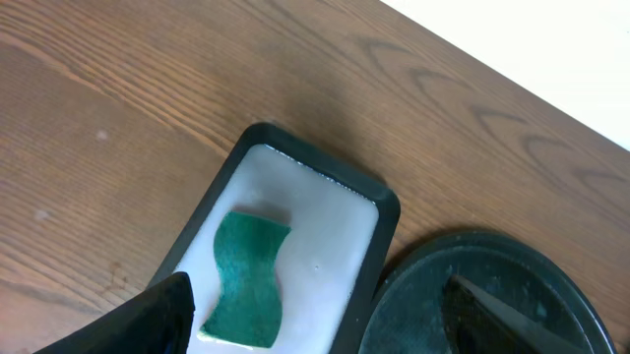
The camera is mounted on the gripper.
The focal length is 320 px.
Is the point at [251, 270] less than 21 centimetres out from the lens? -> no
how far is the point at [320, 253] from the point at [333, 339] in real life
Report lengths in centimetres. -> 8.6 centimetres
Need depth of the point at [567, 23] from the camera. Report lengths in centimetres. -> 41.3 centimetres
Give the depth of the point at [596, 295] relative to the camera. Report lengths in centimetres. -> 42.8 centimetres
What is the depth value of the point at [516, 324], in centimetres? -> 6.4 centimetres
